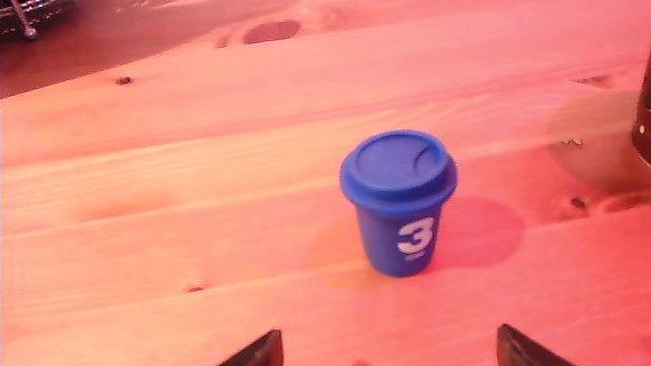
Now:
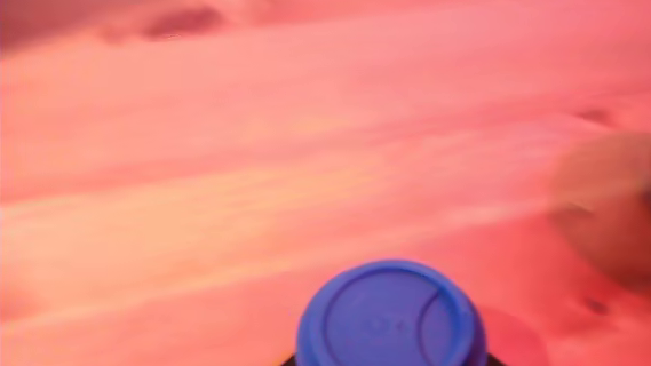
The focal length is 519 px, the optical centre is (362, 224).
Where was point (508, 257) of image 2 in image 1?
[511, 173]
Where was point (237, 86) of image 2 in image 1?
[312, 70]
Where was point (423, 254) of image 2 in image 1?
hidden
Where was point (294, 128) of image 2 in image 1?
[354, 96]
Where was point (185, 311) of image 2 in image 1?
[276, 204]
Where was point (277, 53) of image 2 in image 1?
[342, 48]
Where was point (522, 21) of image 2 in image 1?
[542, 17]
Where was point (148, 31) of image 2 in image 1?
[246, 37]
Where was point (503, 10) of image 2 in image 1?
[527, 10]
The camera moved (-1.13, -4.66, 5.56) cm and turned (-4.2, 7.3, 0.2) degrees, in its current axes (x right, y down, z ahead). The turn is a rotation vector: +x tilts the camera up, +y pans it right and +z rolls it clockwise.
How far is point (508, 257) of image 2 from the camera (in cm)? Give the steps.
Match in image 1: (511, 173)
Lens distortion: small
Without the rotation = (511, 173) rotated by (4.2, -7.3, -0.2) degrees = (442, 136)
Parallax in y = 136 - 257 = -121 px
Pixels from centre = 136 - 224 = -88 px
Depth = (focal length × move down - pixels from centre × move ahead) / parallax = (519 × (-4.66) - (-88) × 5.56) / (-121) = (-2418.54 - (-489.28)) / (-121) = -1929.26 / (-121) = 15.9 cm
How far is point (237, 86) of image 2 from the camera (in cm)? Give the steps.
Match in image 1: (312, 70)
Lens distortion: small
Without the rotation = (312, 70) rotated by (4.2, -7.3, -0.2) degrees = (241, 24)
Parallax in y = 24 - 86 = -62 px
Pixels from centre = 24 - 224 = -200 px
Depth = (focal length × move down - pixels from centre × move ahead) / parallax = (519 × (-4.66) - (-200) × 5.56) / (-62) = (-2418.54 - (-1112)) / (-62) = -1306.54 / (-62) = 21.1 cm
